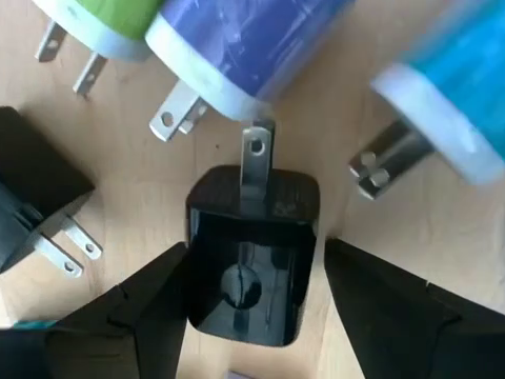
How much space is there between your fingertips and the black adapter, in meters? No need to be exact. 0.02 m
